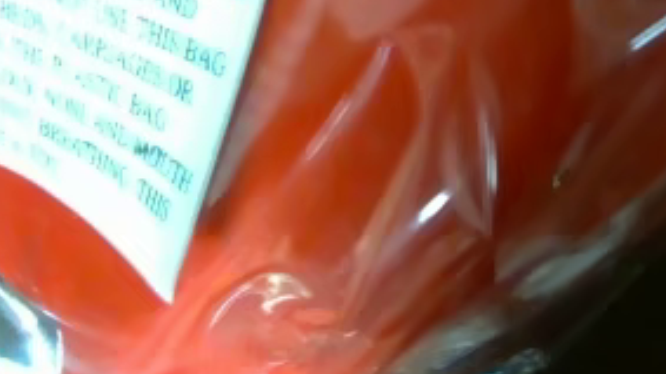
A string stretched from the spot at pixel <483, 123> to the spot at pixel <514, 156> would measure 0.5 centimetres.
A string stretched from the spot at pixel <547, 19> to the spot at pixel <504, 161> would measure 1.5 centimetres.
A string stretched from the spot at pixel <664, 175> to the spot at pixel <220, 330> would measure 6.2 centimetres.
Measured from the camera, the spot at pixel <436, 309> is 8.6 centimetres away.
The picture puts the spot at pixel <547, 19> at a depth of 7.0 centimetres.
